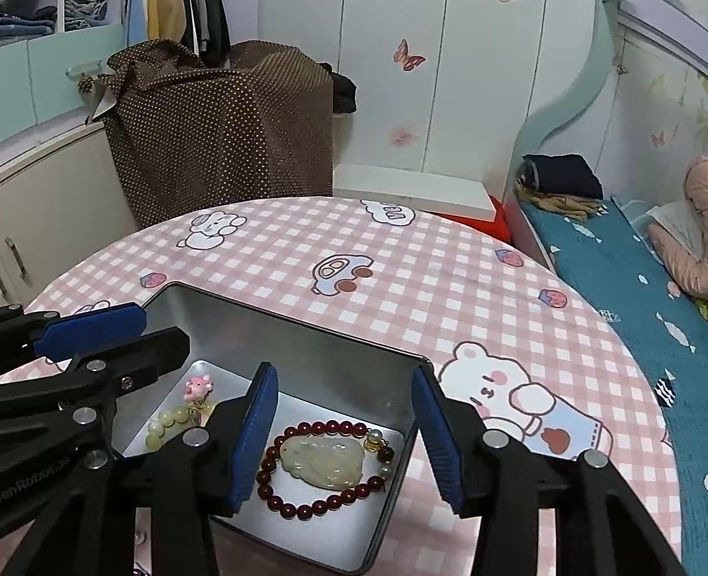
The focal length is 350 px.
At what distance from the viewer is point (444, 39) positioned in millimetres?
1071

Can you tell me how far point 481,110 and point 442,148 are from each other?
0.784 feet

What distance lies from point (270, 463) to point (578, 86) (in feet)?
5.178

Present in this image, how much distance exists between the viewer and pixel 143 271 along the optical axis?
288mm

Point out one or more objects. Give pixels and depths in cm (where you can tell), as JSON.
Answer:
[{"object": "bed", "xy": [683, 369]}, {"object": "pale carved pendant", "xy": [322, 460], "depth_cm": 16.2}, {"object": "yellow-green bracelet", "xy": [172, 420]}, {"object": "dark red bead bracelet", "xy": [342, 429]}]

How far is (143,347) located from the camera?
0.367ft

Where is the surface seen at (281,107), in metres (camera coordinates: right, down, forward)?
(-0.170, -0.430, 0.749)

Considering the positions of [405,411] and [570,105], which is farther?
[570,105]

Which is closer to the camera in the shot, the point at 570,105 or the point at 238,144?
the point at 238,144

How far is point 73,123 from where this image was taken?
2.121ft

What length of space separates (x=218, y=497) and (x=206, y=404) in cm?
13.6

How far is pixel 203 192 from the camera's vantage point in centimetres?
76.6

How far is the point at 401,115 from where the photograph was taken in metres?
1.302

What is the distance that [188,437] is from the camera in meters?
0.074

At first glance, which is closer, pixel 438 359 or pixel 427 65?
pixel 438 359

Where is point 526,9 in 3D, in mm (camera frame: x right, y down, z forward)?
(680, -1068, 910)

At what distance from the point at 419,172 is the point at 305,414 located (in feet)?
4.612

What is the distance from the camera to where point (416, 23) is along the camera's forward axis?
104.9 cm
